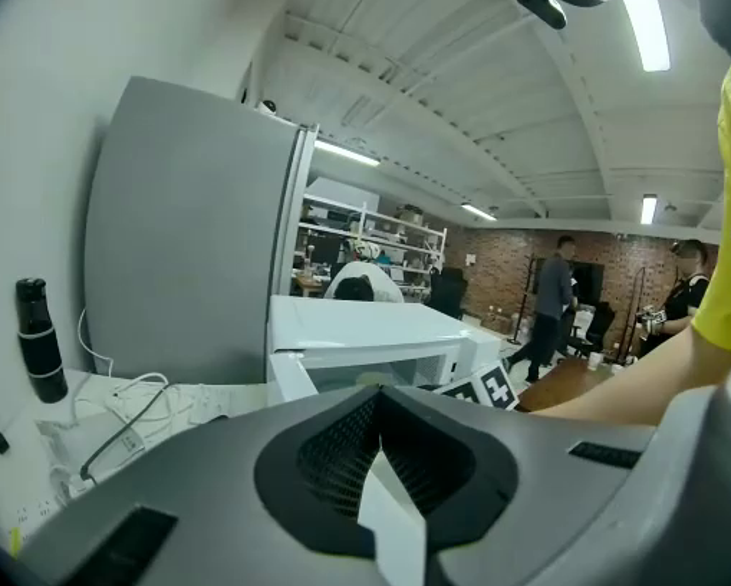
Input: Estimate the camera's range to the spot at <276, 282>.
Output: 0.60 m.
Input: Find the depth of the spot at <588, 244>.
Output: 3.05 m.
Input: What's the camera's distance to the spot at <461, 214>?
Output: 5.02 m.
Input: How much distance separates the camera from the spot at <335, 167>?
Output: 3.53 m.
